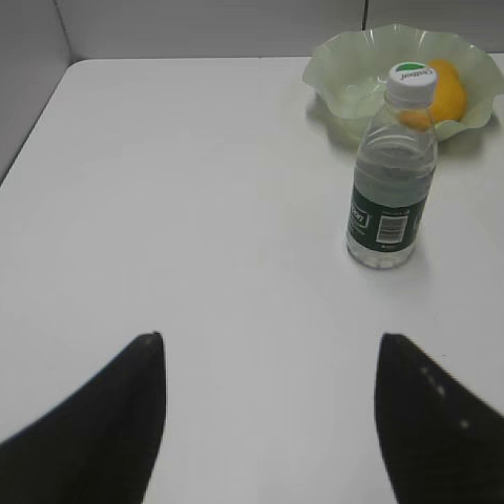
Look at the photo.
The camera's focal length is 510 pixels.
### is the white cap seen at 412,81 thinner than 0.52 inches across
No

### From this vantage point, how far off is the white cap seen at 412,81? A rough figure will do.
34 centimetres

